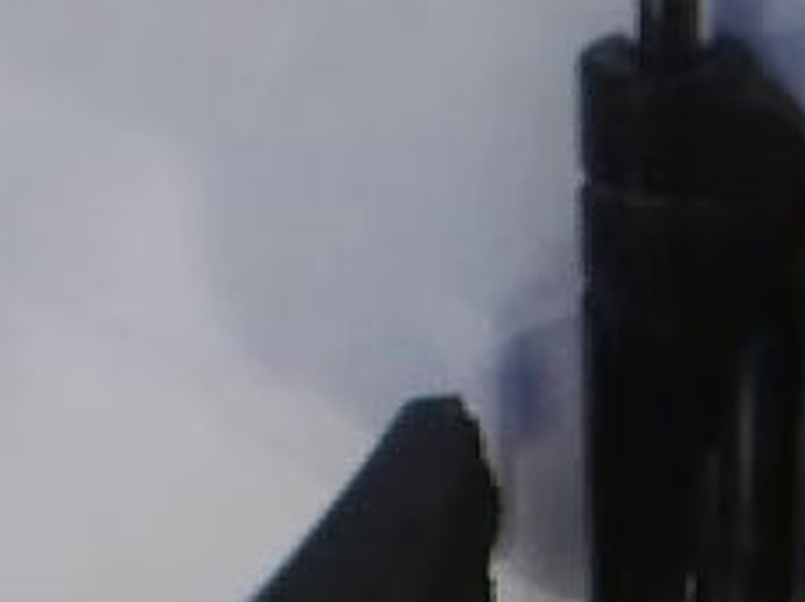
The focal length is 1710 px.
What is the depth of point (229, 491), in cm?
13.2
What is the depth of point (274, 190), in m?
0.12
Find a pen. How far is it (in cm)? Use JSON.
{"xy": [701, 159], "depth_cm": 10.7}
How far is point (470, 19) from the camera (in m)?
0.12
